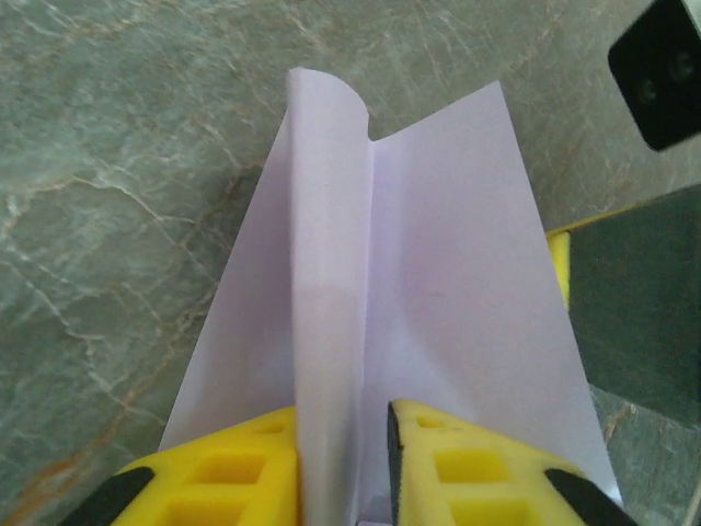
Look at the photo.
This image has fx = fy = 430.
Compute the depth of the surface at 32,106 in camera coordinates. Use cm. 8.1 centimetres
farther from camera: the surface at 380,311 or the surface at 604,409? The surface at 604,409
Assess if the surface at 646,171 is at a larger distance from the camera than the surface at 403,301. Yep
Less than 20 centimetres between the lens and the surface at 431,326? Yep
